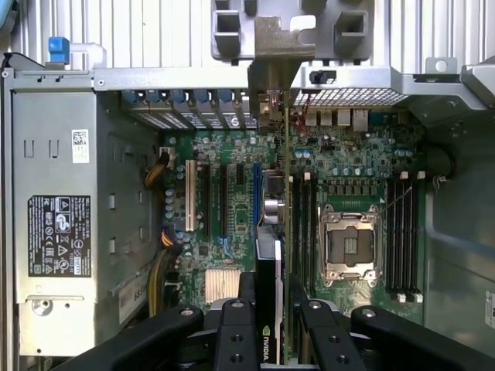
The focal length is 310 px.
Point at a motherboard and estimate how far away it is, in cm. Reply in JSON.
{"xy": [348, 168], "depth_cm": 37.1}
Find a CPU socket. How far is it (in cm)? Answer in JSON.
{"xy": [351, 246], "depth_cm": 37.2}
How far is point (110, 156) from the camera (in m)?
0.258
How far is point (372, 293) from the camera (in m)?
0.375
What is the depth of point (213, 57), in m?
0.392
